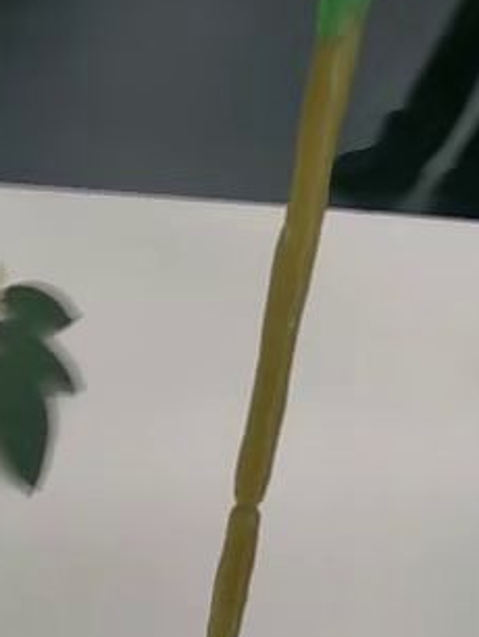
1. Under 75 centimetres from the camera, pixel (x=28, y=119)?
No
2. How far does the camera sit from pixel (x=211, y=269)?
54 centimetres
3. For the log: distance between pixel (x=88, y=125) and pixel (x=28, y=119)?
13 centimetres
